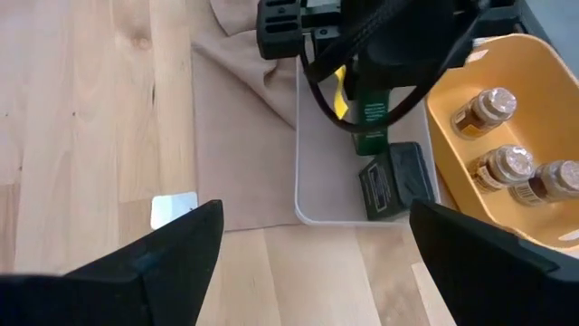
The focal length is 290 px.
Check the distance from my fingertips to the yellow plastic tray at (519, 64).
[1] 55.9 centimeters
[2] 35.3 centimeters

2

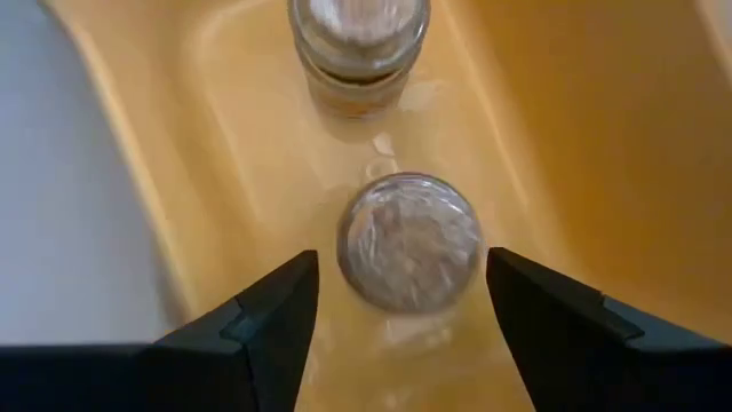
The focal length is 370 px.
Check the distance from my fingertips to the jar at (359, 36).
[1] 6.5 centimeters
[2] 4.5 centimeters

1

